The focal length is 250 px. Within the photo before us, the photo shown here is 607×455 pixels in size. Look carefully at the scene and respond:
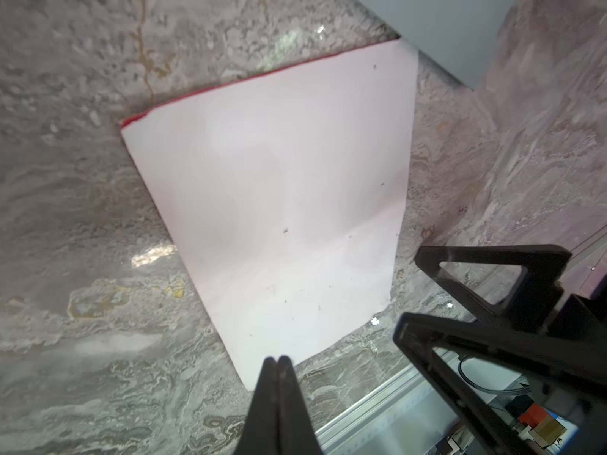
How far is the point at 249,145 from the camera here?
99 millimetres

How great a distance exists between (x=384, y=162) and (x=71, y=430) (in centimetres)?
20.4

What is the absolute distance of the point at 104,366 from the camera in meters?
0.110

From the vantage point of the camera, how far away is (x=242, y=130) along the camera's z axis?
0.095 m

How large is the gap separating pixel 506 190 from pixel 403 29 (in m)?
0.178

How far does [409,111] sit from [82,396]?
0.671ft

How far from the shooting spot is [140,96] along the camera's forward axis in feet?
0.242

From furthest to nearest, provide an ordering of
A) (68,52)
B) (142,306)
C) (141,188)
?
(142,306) → (141,188) → (68,52)

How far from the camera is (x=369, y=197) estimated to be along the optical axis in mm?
148

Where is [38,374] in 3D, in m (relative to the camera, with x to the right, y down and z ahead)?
(-0.110, 0.057, 0.095)

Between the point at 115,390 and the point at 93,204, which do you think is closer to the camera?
the point at 93,204

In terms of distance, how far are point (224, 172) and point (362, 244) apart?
10.0 centimetres

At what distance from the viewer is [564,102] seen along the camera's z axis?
20.8cm

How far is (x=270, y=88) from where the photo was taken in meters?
0.093

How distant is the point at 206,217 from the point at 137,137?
3.7cm

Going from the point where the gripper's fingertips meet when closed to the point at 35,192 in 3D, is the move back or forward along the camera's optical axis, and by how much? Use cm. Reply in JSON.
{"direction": "back", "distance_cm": 2.5}

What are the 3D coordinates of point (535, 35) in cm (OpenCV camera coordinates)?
(13.0, -10.1, 15.6)

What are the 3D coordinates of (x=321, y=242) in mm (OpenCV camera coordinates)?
(9, 8, 145)

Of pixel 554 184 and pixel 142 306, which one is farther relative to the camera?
pixel 554 184

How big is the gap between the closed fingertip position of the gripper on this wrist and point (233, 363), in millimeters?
74

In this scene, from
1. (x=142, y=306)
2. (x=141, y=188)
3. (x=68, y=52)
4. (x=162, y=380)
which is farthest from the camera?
(x=162, y=380)

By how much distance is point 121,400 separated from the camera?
0.124 m

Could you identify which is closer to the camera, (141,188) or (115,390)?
(141,188)

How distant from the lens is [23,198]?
69 millimetres

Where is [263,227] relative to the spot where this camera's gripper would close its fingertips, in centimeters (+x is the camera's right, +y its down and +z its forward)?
(-1.0, -4.9, 2.5)

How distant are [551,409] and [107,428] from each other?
22.8cm

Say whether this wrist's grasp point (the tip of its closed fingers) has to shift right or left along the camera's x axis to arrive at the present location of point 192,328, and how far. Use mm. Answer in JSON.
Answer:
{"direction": "left", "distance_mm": 47}
